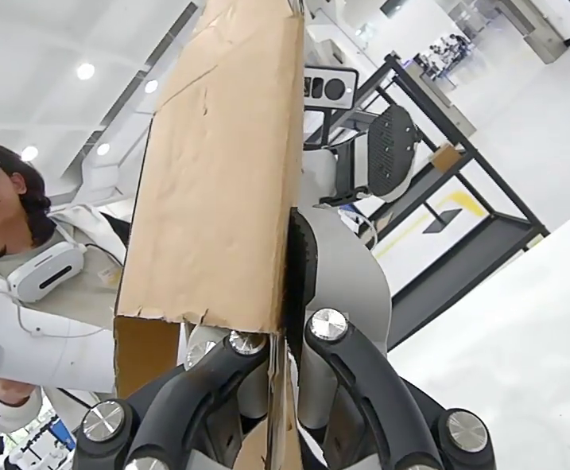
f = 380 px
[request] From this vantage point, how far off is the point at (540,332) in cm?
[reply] 40.4 centimeters.
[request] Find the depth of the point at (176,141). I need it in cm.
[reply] It's roughly 12.4 centimeters from the lens.
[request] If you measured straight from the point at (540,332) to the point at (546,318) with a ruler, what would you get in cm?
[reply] Just about 2.0 centimeters.
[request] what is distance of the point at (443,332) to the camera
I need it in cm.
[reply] About 56.2 centimeters from the camera.
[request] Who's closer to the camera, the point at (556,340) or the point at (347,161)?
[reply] The point at (347,161) is closer to the camera.
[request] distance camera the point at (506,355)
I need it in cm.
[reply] Looks like 42.1 centimeters.
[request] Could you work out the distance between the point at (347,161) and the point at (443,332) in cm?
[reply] I'd say 40.2 centimeters.
